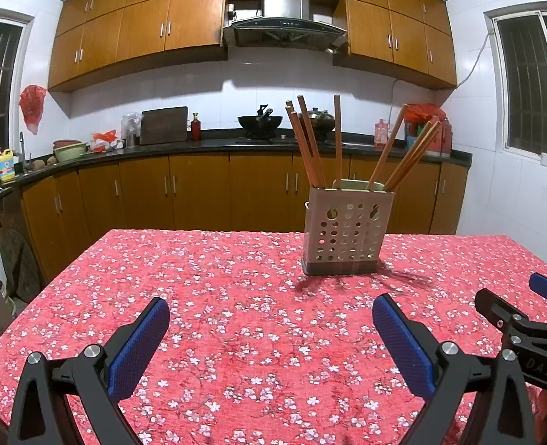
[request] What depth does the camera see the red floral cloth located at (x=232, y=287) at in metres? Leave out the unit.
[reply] 0.35
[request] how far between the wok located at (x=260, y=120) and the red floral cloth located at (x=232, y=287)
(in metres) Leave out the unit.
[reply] 1.39
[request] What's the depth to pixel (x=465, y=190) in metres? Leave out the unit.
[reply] 1.63
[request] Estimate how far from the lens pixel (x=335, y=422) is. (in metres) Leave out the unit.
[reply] 0.16
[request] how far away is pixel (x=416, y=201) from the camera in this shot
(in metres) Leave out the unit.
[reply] 1.63
